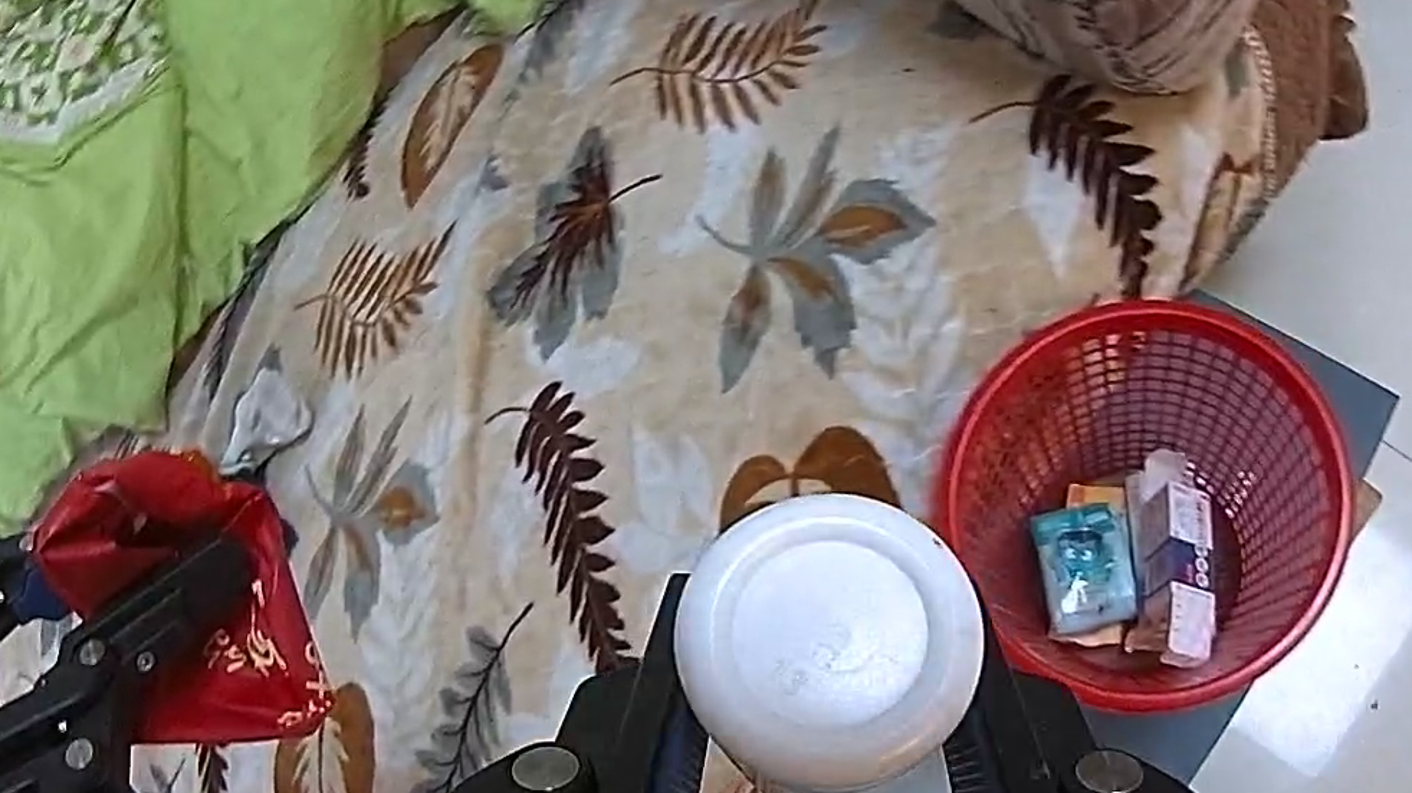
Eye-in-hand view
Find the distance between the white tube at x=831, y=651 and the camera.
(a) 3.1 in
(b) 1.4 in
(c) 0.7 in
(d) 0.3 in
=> a
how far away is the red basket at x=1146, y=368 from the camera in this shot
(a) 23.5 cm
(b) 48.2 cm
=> b
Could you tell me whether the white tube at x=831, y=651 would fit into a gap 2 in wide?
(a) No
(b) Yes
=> b
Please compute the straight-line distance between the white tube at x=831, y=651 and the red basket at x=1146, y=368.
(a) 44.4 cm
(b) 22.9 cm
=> a
